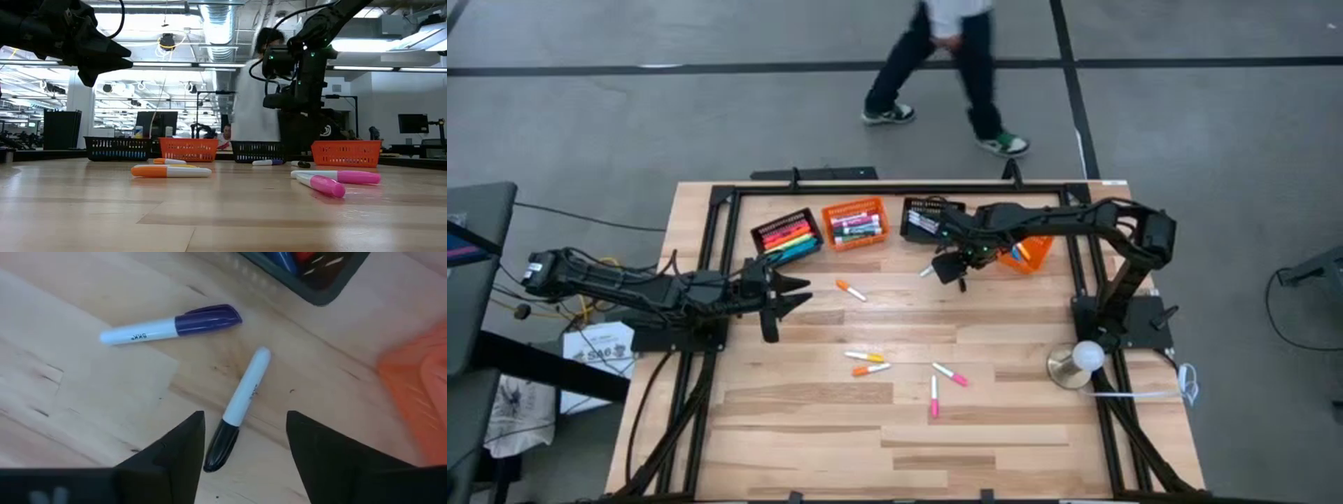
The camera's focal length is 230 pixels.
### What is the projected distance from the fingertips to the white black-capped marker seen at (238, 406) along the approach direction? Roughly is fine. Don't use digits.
Three centimetres.

